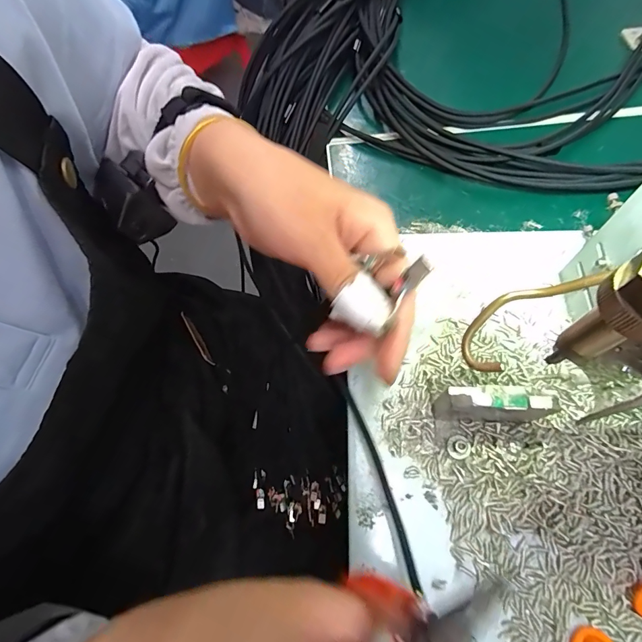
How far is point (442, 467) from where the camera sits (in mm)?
203

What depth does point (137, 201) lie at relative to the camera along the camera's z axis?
227 millimetres

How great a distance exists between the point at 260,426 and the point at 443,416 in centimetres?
25.8

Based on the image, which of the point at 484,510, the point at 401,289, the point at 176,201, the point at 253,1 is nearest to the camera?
the point at 401,289

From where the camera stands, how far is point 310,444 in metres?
0.42

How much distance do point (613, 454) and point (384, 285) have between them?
0.15 metres

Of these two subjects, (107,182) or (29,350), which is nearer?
(29,350)

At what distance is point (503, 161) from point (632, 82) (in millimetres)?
155

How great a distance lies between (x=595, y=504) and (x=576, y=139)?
0.27 metres

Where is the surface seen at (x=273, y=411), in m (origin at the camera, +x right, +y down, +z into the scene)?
(-0.052, 0.100, 0.429)

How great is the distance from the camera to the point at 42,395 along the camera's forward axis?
20.0 centimetres

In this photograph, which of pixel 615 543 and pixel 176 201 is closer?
pixel 615 543

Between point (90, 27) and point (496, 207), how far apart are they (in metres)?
0.28

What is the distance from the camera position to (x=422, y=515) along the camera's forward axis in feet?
0.65

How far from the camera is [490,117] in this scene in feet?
1.01

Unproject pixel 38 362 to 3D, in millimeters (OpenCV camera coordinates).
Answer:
(-142, 21, 199)

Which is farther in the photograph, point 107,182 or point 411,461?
point 107,182

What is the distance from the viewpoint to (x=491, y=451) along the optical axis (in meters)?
0.20

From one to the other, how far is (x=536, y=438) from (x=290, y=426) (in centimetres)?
27.4

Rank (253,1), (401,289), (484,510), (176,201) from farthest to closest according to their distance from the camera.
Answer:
(253,1) > (176,201) > (484,510) > (401,289)

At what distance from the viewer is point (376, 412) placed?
0.22m

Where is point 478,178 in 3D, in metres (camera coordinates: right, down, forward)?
(0.118, -0.106, 0.286)

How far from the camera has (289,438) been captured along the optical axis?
0.42m
